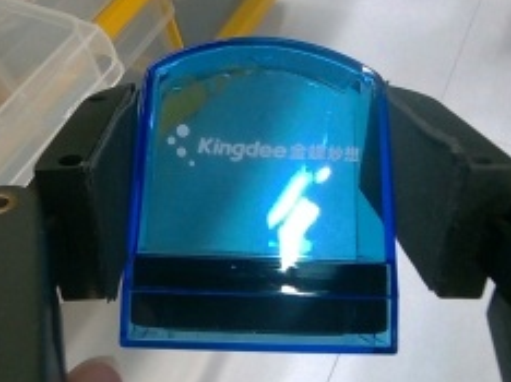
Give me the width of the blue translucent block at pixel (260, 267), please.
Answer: 5.1 cm.
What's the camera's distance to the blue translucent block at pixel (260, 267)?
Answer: 9.2 cm.
